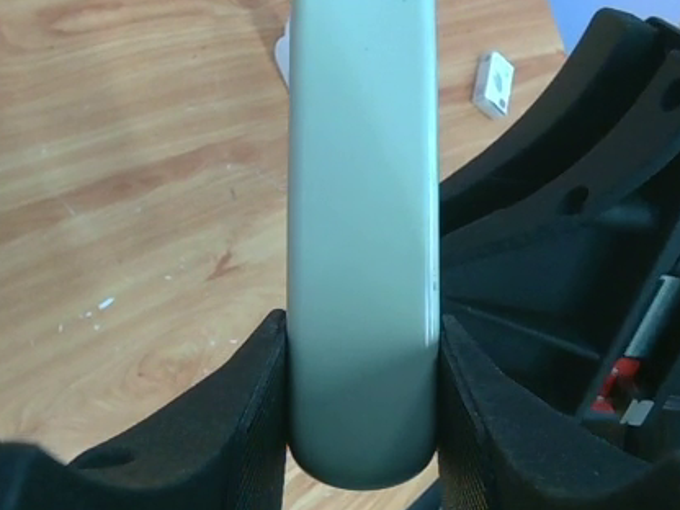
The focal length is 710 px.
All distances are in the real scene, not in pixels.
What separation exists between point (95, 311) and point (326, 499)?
0.18m

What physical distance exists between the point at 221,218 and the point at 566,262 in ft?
0.92

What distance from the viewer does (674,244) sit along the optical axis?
0.540ft

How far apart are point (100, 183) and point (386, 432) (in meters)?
0.30

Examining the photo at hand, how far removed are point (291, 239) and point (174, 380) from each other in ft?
0.93

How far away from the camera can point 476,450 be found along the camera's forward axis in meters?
0.08

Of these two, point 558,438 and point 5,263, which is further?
point 5,263

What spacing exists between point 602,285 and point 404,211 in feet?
0.26

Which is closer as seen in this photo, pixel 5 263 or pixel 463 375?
pixel 463 375

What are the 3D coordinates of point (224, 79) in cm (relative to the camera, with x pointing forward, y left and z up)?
(44.5, 7.2, 11.1)

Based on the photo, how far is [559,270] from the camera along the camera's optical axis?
0.18 m

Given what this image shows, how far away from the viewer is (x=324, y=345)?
0.407 ft

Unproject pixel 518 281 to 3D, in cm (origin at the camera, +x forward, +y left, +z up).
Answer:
(18.3, -4.7, -0.7)

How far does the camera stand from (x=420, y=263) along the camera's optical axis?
0.413ft

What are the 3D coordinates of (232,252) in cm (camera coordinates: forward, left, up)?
(42.7, 6.4, 0.2)

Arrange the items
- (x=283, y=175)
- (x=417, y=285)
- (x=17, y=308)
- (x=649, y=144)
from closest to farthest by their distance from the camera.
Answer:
(x=417, y=285) < (x=649, y=144) < (x=17, y=308) < (x=283, y=175)

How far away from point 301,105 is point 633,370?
0.12 m

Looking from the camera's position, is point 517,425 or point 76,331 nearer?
point 517,425

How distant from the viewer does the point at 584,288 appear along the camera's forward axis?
18.3 centimetres

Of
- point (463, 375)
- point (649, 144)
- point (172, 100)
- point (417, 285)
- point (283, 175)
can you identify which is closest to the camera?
point (463, 375)

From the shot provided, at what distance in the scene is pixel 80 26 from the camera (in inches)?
15.19

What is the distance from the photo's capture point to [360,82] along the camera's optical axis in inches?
5.02

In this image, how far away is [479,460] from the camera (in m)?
0.07
